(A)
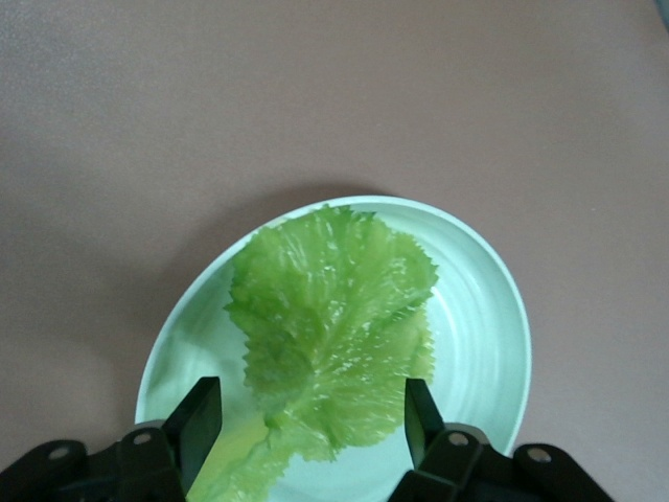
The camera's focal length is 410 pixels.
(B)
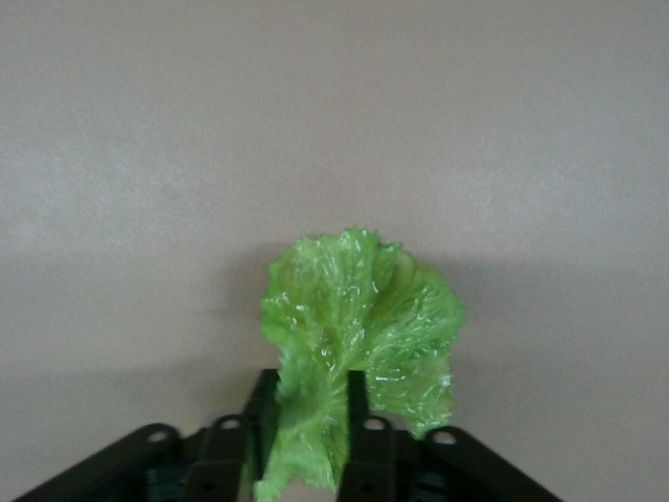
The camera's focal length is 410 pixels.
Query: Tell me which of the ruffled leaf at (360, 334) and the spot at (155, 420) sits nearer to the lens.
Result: the ruffled leaf at (360, 334)
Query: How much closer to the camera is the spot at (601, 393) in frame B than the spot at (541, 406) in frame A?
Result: 4.3 centimeters
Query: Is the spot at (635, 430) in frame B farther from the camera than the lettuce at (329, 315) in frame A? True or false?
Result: true
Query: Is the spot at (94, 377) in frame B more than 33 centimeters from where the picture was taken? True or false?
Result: false
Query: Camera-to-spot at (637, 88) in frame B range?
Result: 22.1 centimeters
